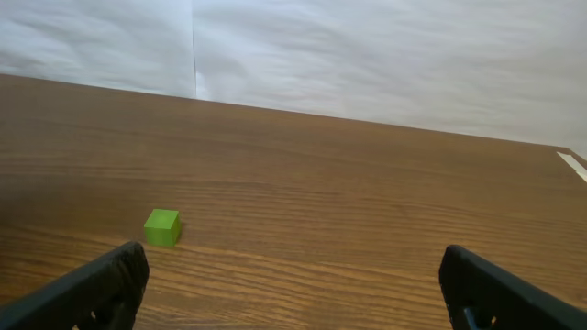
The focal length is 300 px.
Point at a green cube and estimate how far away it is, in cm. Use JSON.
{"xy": [161, 225], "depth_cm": 30.2}
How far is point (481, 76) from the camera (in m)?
0.572
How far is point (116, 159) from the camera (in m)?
0.425
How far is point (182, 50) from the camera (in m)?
0.588
